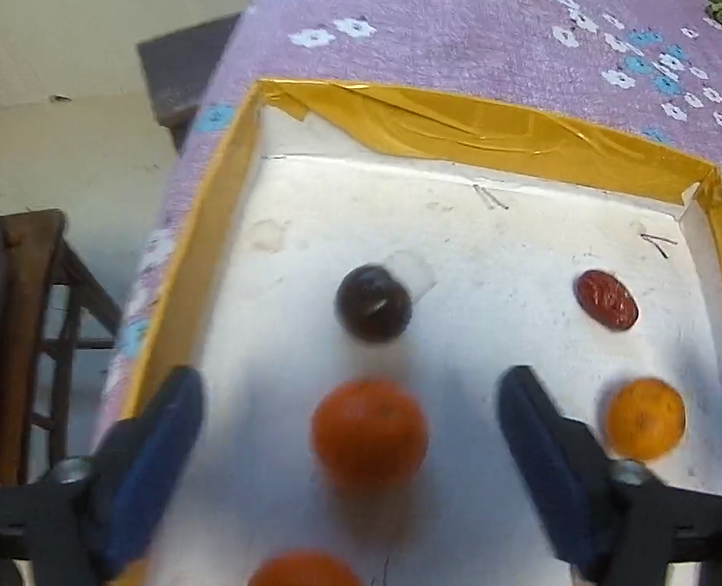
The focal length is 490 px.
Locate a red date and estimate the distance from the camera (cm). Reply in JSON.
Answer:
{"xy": [605, 298], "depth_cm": 17.6}

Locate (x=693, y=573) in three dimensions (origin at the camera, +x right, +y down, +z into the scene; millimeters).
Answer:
(131, 115, 134)

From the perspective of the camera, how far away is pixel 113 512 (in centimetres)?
6.5

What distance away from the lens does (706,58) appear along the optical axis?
1.027 feet

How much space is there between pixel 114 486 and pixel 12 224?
62.2cm

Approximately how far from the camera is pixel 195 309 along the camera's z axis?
155 mm

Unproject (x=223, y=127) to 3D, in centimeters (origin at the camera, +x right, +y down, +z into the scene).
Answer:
(-7.1, -8.4, 23.2)

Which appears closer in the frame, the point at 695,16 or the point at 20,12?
the point at 695,16

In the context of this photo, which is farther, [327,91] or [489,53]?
[489,53]

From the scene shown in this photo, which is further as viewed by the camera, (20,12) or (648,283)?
(20,12)

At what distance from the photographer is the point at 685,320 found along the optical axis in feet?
0.62

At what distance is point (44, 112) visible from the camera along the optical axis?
1.31 metres

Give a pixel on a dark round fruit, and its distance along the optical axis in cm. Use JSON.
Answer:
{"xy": [373, 301], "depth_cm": 16.1}

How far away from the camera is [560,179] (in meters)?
0.21

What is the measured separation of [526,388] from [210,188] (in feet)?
0.38

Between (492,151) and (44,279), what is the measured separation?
52.2cm

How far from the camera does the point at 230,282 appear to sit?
179 millimetres

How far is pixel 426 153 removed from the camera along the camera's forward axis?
8.14 inches

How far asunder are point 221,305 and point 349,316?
49 mm
